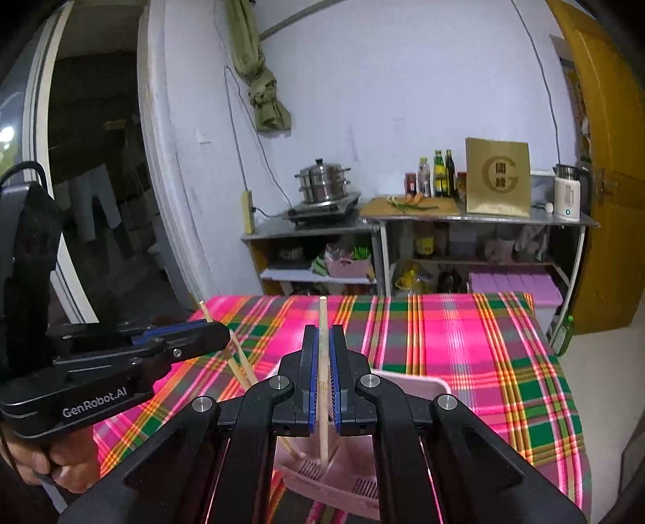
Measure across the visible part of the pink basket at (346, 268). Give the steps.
Real size: about 22.1 cm
Edges: (327, 268), (372, 268)
Size in pixels = 372 - 327 = 45 px
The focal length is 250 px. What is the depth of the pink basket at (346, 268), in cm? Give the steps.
Distance from the camera = focal length * real size / size in pixels = 250 * 22.1 / 45 = 122.8 cm
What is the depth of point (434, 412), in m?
0.061
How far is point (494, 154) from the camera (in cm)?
68.5
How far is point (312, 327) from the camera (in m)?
0.115
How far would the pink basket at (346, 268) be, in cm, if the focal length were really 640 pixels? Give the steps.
Distance from the camera = focal length * real size / size in pixels = 640 * 22.1 / 45 = 314.3 cm
